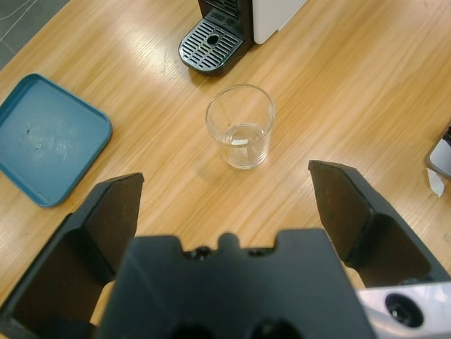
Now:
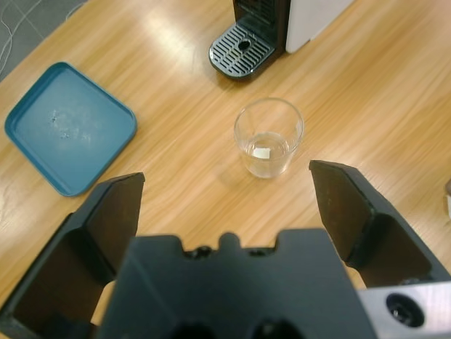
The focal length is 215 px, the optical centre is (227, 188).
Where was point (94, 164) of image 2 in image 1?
[70, 171]
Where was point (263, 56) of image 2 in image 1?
[233, 48]
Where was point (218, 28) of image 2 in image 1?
[186, 27]
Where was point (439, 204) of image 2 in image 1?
[420, 178]
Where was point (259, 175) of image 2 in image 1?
[239, 167]
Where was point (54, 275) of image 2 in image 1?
on the gripper
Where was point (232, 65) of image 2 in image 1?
[203, 59]
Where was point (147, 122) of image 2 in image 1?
[122, 125]
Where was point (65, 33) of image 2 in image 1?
[36, 45]
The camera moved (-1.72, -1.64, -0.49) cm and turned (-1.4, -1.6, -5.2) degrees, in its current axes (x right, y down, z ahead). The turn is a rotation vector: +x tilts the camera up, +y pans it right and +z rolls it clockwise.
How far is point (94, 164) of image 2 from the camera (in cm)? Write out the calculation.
Match in image 1: (70, 171)
Lens distortion: small
Corrected for the turn = (70, 171) rotated by (1.4, 1.6, 5.2) degrees = (81, 152)
Disparity in x = 81 - 94 = -13 px
Pixels from centre = 81 - 227 = -146 px
Depth = (focal length · move right - pixels from centre · move ahead) / disparity = (215 · (-1.72) - (-146) · (-0.49)) / (-13) = (-369.8 - 71.54) / (-13) = -441.34 / (-13) = 33.9 cm
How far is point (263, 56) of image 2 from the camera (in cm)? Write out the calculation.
Match in image 1: (233, 48)
Lens distortion: small
Corrected for the turn = (233, 48) rotated by (1.4, 1.6, 5.2) degrees = (252, 42)
Disparity in y = 42 - 56 = -14 px
Pixels from centre = 42 - 188 = -146 px
Depth = (focal length · move down - pixels from centre · move ahead) / disparity = (215 · (-1.64) - (-146) · (-0.49)) / (-14) = (-352.6 - 71.54) / (-14) = -424.14 / (-14) = 30.3 cm
